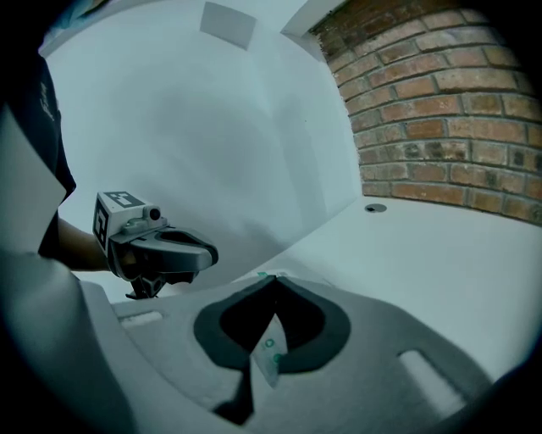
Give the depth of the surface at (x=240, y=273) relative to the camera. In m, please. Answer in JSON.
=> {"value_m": 0.481}
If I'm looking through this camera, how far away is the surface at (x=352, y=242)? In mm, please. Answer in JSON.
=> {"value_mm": 258}
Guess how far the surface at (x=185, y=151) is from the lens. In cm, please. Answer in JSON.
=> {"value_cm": 32.4}
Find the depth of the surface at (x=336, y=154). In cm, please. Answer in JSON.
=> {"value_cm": 36.7}
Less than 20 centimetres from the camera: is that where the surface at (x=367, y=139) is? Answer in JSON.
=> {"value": false}
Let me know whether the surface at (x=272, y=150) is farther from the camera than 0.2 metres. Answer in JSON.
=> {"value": true}
